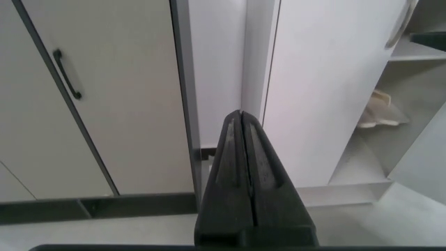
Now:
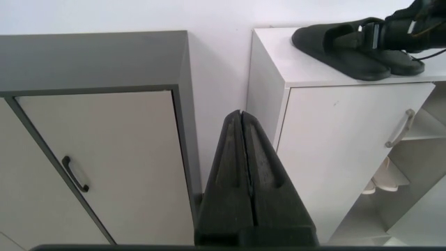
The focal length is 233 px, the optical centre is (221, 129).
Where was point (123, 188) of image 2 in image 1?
[116, 95]
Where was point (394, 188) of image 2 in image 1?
[395, 122]
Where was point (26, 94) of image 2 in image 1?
out of view
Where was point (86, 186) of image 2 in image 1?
[78, 93]
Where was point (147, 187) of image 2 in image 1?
[140, 95]
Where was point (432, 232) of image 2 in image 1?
[432, 169]
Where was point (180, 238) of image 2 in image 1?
[176, 171]
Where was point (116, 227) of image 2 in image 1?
[110, 153]
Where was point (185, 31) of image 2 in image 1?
out of view
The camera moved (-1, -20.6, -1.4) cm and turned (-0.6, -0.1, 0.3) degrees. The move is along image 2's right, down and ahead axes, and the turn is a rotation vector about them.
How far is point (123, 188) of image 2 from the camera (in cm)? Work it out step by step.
In image 1: (116, 95)
Lens distortion: small
With the camera's turn undone = (116, 95) rotated by (0.6, 0.1, -0.3) degrees = (116, 93)
Disparity in y = 93 - 188 = -95 px
Pixels from centre = 93 - 129 = -36 px
Depth = (focal length * move down - pixels from centre * move ahead) / disparity = (233 * (-20.6) - (-36) * (-1.4)) / (-95) = (-4799.8 - 50.4) / (-95) = -4850.2 / (-95) = 51.1 cm
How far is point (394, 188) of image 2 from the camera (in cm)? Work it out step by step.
In image 1: (395, 122)
Lens distortion: small
With the camera's turn undone = (395, 122) rotated by (0.6, 0.1, -0.3) degrees = (396, 119)
Disparity in y = 119 - 188 = -69 px
Pixels from centre = 119 - 129 = -10 px
Depth = (focal length * move down - pixels from centre * move ahead) / disparity = (233 * (-20.6) - (-10) * (-1.4)) / (-69) = (-4799.8 - 14) / (-69) = -4813.8 / (-69) = 69.8 cm
